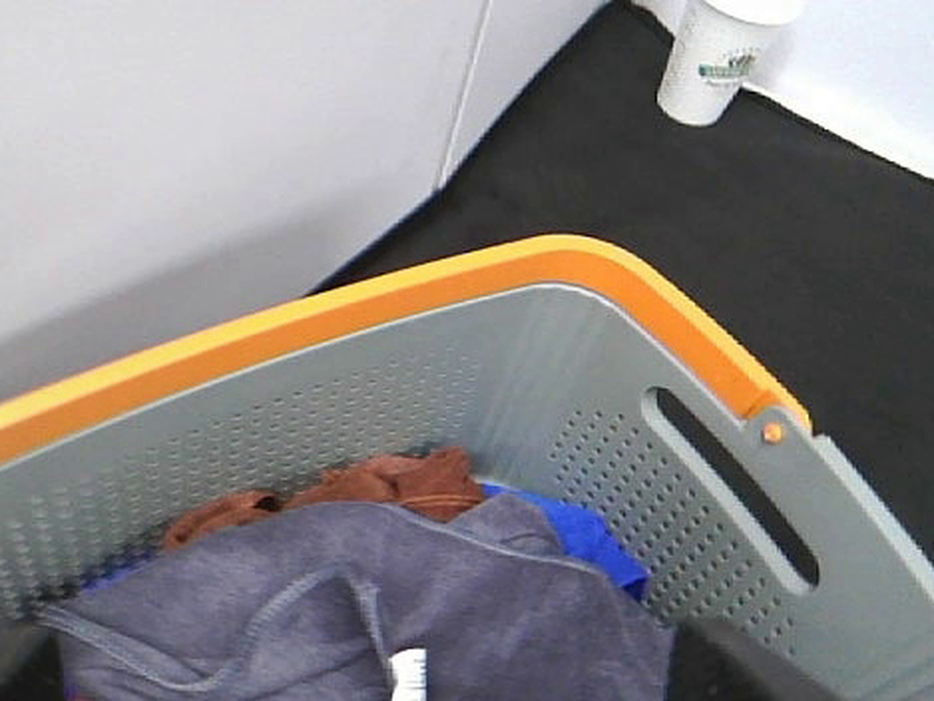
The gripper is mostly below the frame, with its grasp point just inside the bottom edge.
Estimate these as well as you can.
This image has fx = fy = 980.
Please find the distance between the grey perforated basket seen at [514, 353] and the gripper's fingertips. Use a full sentence.

Measured at the fingertips, my distance to the grey perforated basket seen at [514, 353] is 40.5 centimeters.

Fingertips to the brown cloth seen at [435, 486], what's the distance? Use a full sentence.

Measured at the fingertips, my distance to the brown cloth seen at [435, 486] is 39.5 centimeters.

what's the side-to-side gap from the fingers to the blue cloth seen at [580, 528]
Use a full sentence.

Relative to the jaws, the side-to-side position of the blue cloth seen at [580, 528] is 12.5 centimeters right.

how far forward must the claw go to be level with the blue cloth seen at [580, 528]
Use a full sentence.

The along-axis distance from the fingertips to the blue cloth seen at [580, 528] works out to 38.2 centimeters.

